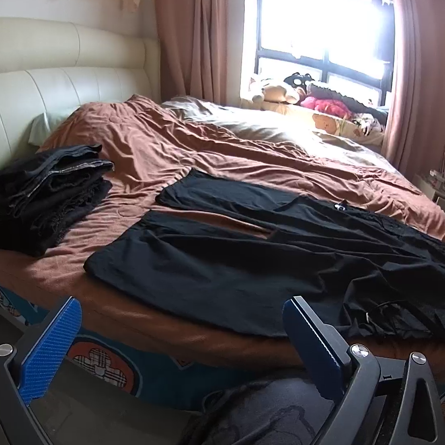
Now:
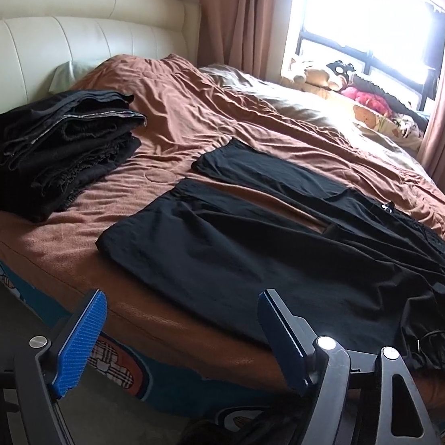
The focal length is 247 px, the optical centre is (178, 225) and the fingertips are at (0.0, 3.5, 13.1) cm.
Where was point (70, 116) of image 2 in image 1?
[53, 172]
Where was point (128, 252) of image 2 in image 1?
[107, 271]
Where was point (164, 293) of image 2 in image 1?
[134, 295]
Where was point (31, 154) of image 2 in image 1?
[28, 205]
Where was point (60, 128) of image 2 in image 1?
[47, 182]
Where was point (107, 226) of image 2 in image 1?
[91, 254]
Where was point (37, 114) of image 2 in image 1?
[29, 174]
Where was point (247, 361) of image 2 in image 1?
[201, 337]
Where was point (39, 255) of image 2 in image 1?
[41, 280]
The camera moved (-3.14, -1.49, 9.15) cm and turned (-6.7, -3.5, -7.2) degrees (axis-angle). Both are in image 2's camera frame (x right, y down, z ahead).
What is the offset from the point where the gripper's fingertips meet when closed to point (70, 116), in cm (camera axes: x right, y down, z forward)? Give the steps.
In image 1: (53, 172)
Lens distortion: too large to triangulate
Depth ~ 27.8 cm
Right of the camera ~ -14.1 cm
Down from the camera ~ -14.3 cm
From the fingertips = (right, down, depth) - fingertips = (-14.1, -14.3, 27.8) - (0.0, 3.5, 13.1) = (-14.1, -17.8, 14.7) cm
Would closing now pinch that exact spot? no
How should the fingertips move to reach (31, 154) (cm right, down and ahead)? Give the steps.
In image 1: (28, 205)
Lens distortion: too large to triangulate
Depth ~ 24.9 cm
Right of the camera ~ -17.5 cm
Down from the camera ~ -8.4 cm
From the fingertips = (right, down, depth) - fingertips = (-17.5, -8.4, 24.9) - (0.0, 3.5, 13.1) = (-17.5, -11.9, 11.8) cm
Would closing now pinch that exact spot? no
